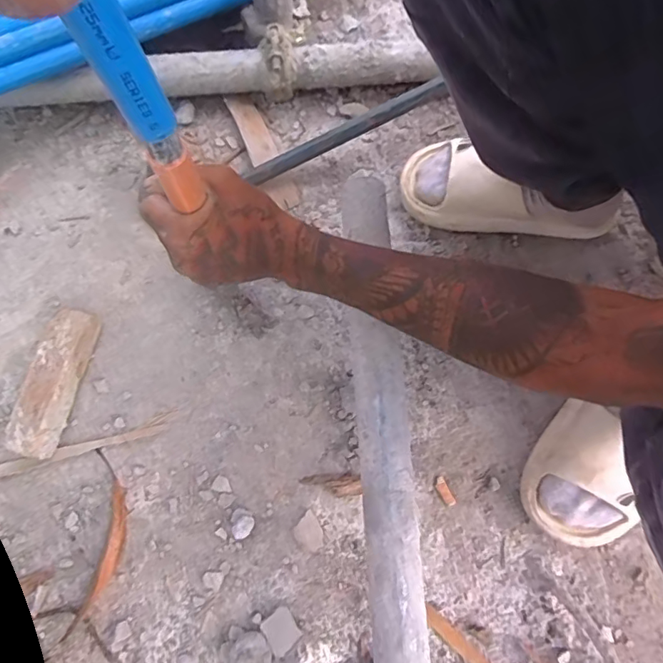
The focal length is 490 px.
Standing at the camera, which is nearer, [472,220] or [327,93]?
[472,220]

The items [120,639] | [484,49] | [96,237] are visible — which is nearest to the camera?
[484,49]

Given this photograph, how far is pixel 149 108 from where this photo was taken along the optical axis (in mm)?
251

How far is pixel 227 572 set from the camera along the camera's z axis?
52.1 centimetres

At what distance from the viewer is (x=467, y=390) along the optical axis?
58.2cm

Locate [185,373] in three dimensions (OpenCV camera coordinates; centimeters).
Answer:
(-17.1, 5.0, 57.4)

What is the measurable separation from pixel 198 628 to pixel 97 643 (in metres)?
0.105

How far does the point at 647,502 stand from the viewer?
0.355 metres

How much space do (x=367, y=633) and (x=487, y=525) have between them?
172mm

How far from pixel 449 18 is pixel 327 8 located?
48.2cm

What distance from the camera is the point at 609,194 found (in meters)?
0.510

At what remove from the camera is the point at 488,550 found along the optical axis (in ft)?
1.750

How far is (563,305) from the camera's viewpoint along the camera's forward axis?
0.317 m

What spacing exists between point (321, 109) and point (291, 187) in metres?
0.126

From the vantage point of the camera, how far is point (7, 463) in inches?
21.31

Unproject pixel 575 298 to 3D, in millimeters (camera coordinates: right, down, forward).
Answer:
(159, -21, 319)

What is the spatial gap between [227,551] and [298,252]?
0.345 meters

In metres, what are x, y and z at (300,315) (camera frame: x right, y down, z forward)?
(-0.037, -0.019, 0.588)

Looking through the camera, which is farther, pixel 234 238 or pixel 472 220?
pixel 472 220

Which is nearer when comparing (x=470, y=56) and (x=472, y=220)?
(x=470, y=56)

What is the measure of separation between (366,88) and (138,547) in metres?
0.631

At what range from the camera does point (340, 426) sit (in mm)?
559

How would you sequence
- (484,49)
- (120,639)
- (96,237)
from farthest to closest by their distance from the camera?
(96,237)
(120,639)
(484,49)
